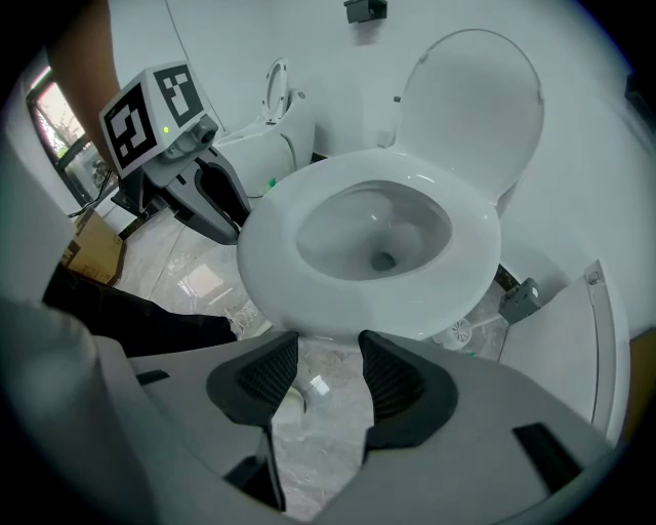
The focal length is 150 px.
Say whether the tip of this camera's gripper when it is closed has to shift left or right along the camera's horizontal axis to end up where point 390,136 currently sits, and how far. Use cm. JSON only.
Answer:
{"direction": "right", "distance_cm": 32.7}

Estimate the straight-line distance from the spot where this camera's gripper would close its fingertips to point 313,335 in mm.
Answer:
6

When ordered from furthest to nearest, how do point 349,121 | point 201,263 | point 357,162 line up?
1. point 349,121
2. point 201,263
3. point 357,162

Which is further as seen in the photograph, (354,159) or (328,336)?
(354,159)

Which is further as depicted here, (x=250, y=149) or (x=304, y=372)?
(x=250, y=149)

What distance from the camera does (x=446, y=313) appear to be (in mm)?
105

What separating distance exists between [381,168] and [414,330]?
230 millimetres

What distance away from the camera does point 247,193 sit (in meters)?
0.914

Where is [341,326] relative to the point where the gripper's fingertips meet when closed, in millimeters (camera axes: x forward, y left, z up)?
(1, -16, 4)

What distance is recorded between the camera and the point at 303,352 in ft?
1.523

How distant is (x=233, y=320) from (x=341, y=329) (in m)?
0.435

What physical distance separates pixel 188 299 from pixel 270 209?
2.459 feet

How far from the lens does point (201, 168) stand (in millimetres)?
131

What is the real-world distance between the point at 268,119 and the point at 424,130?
0.984 metres

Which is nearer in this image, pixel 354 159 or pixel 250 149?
pixel 354 159

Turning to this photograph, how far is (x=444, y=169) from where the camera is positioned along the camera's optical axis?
30.8 cm

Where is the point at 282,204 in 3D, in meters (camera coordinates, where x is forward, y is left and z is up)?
(0.171, 0.055, 0.064)

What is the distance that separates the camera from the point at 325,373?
43.1cm

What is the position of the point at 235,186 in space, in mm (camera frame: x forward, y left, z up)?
(170, 120, 94)

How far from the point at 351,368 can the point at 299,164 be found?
3.605 ft

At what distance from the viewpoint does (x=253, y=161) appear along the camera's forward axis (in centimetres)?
72.7

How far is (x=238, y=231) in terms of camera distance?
0.162 meters

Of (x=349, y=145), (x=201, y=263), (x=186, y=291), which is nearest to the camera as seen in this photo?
(x=186, y=291)

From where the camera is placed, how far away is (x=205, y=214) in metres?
0.125

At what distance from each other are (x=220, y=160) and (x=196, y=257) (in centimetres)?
79.8

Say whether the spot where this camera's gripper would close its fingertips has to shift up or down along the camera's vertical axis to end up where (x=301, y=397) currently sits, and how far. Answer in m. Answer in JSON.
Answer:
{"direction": "down", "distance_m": 0.394}

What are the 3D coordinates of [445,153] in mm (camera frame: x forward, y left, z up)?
(287, -289, 264)
